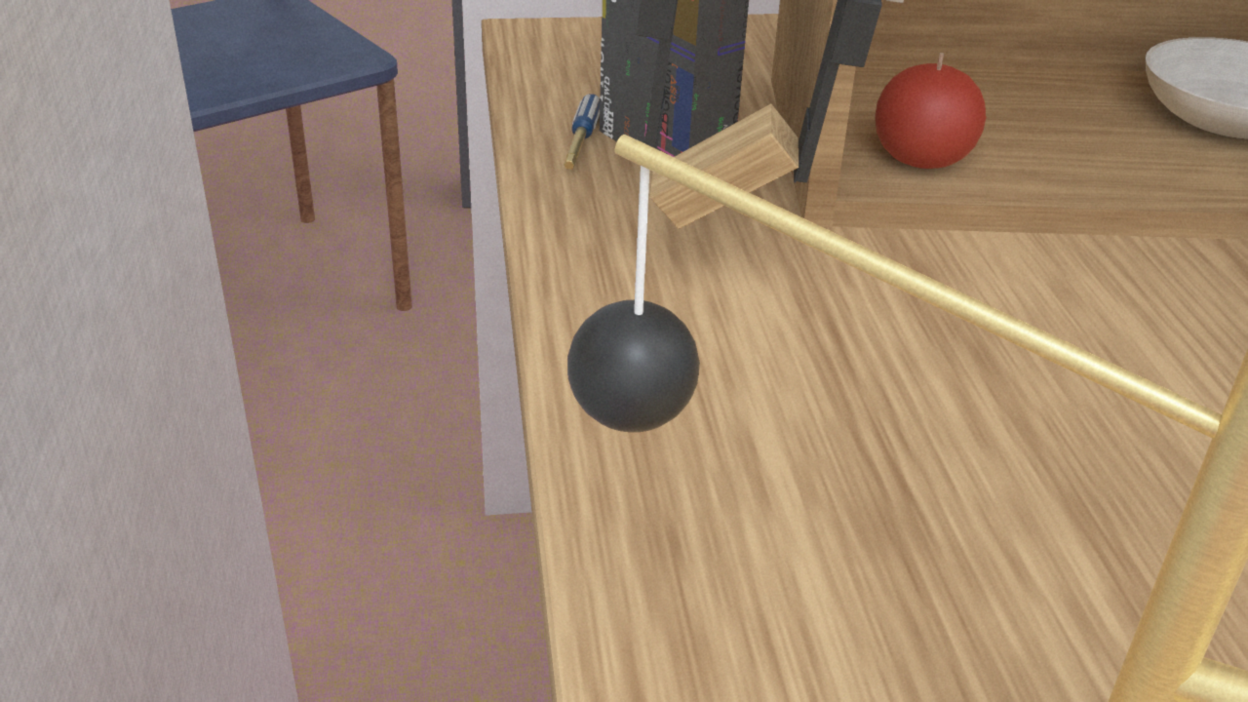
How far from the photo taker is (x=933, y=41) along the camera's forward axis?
2.968 feet

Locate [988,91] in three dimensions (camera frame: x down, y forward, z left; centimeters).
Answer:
(-18.3, 87.8, -25.7)

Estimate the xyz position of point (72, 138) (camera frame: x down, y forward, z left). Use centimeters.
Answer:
(-12.1, 71.1, 31.5)

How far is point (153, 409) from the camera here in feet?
2.830

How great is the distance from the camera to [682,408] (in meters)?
0.368

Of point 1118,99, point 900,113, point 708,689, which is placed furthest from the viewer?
point 1118,99

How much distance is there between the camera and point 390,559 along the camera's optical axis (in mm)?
1708

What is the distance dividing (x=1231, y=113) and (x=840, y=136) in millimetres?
273

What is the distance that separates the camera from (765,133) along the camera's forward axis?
600 millimetres

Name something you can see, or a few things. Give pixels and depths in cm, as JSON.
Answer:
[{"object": "ball", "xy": [633, 366], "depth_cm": 35.4}, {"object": "screwdriver", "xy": [582, 126], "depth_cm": 82.4}]

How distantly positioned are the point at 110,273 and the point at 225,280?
1.549 meters

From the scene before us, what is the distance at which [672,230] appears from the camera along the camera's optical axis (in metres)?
0.738

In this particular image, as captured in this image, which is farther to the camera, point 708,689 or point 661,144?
point 661,144

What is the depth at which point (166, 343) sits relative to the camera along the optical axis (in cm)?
90.9

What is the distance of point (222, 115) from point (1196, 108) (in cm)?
139.3

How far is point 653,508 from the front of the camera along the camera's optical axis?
541 mm

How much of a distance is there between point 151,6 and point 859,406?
2.053 ft
